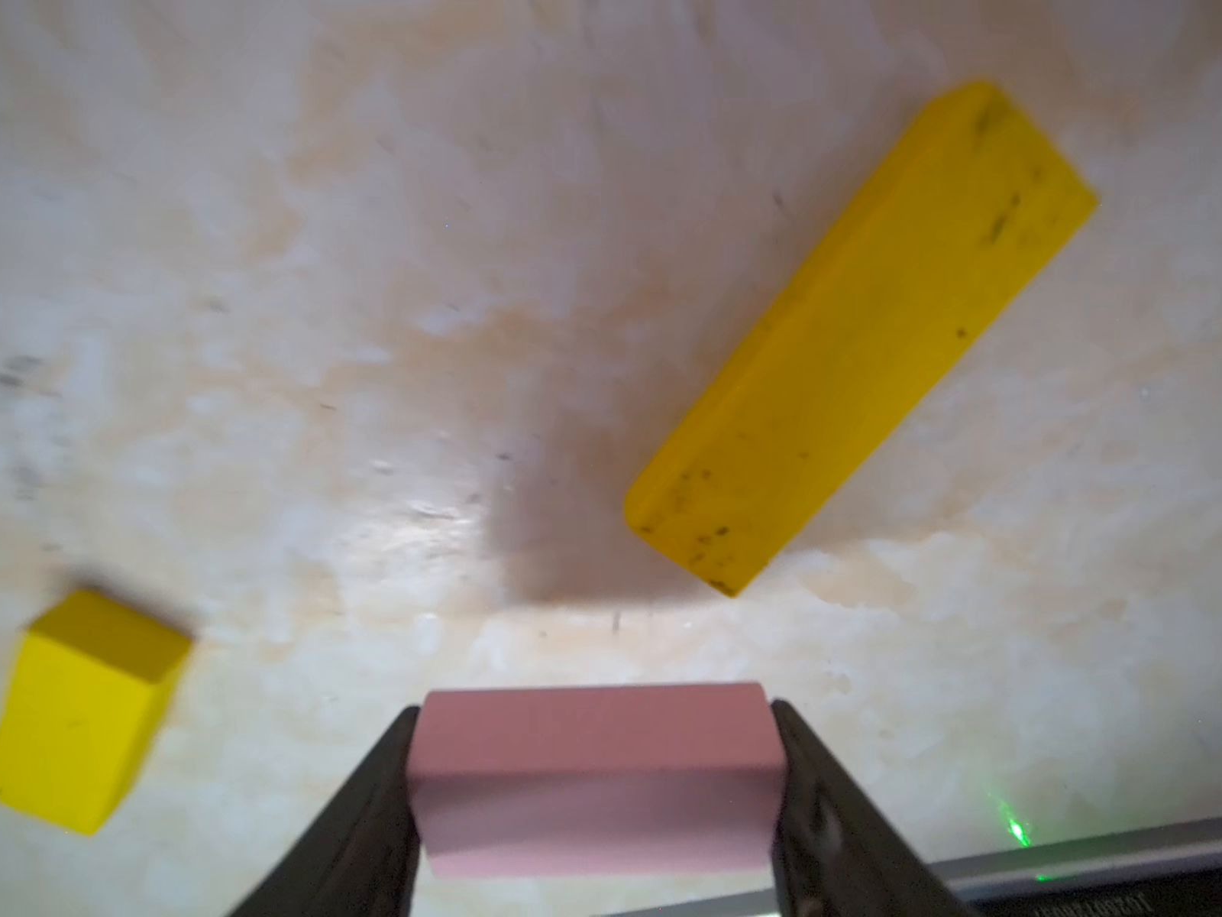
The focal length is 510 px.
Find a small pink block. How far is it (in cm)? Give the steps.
Position in the image: (558, 781)
Edges: (410, 786), (784, 775)
Apparent size = √((784 - 410)² + (786 - 775)²) = 374 px
Actual size ≈ 5.9 cm
Distance from the camera = focal length · actual size / apparent size = 510 · 5.9 / 374 = 8.0 cm
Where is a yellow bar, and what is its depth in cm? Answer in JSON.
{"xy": [971, 205], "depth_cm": 8.6}
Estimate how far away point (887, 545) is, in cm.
12.3
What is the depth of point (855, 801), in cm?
7.3
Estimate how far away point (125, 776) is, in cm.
13.5
